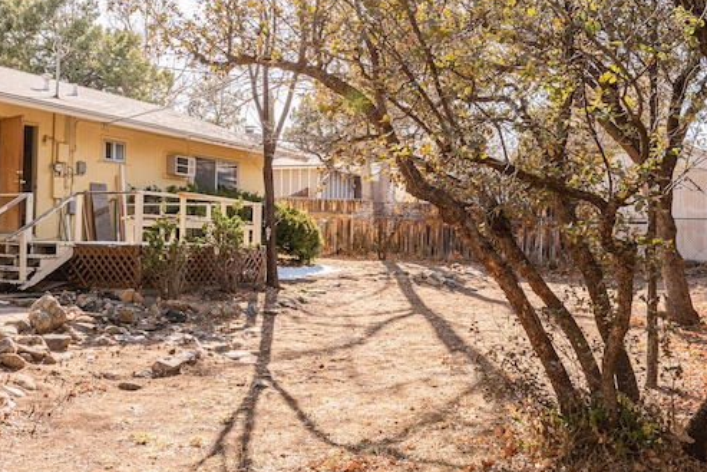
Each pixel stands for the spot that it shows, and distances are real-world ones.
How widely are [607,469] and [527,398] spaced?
3.52 ft

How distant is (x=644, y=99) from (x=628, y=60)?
0.96 ft

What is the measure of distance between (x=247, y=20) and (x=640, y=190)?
12.0 ft

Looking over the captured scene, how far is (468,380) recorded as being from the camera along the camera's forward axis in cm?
663

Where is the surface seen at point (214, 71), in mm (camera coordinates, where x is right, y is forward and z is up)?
(-1131, 5421, 1346)

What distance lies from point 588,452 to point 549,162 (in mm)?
1846

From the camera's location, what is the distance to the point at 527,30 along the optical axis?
14.1ft

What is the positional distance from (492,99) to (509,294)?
51.7 inches

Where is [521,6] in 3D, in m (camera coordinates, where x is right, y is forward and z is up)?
(1.10, 4.23, 1.50)

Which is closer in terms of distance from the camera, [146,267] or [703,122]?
[703,122]

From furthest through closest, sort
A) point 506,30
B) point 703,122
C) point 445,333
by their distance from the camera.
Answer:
point 445,333
point 703,122
point 506,30

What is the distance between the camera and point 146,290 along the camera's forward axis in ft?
35.4

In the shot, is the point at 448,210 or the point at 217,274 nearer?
the point at 448,210

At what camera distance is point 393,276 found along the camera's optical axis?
1538 centimetres

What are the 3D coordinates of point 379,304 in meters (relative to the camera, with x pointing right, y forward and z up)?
(0.46, 11.76, -1.22)

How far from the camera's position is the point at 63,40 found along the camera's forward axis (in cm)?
3153

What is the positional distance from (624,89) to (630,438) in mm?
2145

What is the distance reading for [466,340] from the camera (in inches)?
341

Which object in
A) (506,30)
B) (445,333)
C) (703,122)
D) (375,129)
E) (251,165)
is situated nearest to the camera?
(506,30)

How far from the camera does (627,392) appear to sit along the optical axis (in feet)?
15.6

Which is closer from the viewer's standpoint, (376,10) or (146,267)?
(376,10)

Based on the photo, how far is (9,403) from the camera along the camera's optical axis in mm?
5300

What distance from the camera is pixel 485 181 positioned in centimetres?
393
